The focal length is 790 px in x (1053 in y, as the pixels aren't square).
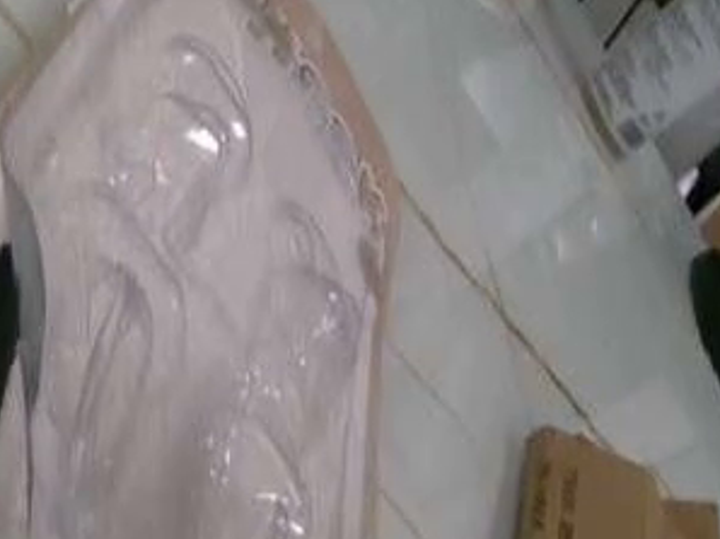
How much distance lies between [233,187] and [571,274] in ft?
0.78

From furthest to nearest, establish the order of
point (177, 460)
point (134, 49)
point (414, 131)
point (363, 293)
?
point (414, 131) → point (363, 293) → point (134, 49) → point (177, 460)

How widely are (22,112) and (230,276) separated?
0.06 m

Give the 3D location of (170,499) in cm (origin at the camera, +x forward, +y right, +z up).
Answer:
(14.8, -3.7, -3.3)

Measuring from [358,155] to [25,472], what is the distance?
15.6cm

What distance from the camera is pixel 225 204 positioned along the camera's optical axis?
0.20 metres

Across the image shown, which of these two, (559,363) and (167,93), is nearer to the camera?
(167,93)

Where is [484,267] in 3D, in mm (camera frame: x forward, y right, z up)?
(315, 48, 1)

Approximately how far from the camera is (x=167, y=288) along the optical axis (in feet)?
0.55

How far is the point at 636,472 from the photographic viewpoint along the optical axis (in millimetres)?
267

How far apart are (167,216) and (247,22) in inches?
2.97

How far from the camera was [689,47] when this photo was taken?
0.55 m

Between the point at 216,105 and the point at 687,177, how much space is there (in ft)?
2.65

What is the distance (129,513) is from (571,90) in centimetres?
48.4

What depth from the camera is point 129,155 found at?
0.569 feet

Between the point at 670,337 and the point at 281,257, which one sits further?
the point at 670,337

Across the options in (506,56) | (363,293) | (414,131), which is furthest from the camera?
(506,56)

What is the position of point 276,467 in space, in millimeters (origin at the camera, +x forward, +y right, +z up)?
(175, -19, -33)

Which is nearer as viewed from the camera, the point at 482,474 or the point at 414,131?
the point at 482,474

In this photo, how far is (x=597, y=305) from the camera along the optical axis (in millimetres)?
412

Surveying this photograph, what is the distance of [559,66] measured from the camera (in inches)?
22.01

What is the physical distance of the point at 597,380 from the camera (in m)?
0.37

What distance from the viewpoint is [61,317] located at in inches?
5.59
